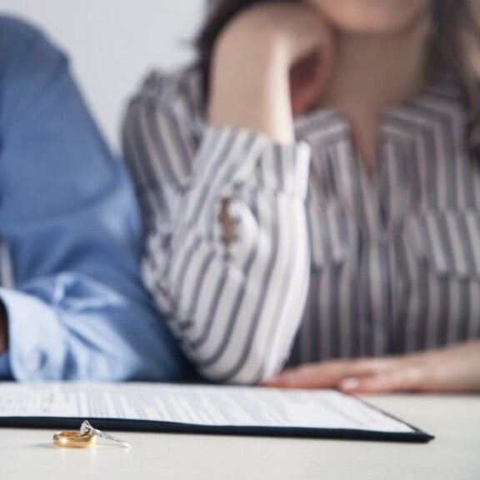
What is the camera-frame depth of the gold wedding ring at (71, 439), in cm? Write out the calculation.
Opposite edges: (52, 438), (94, 440)
Real span across the line of sight ≈ 2.0 cm
Apparent span = √((94 − 52)² + (440 − 438)²) = 42 px
Focal length ≈ 1850 px
Distance = focal length × real span / apparent span = 1850 × 2.0 / 42 = 88.1 cm
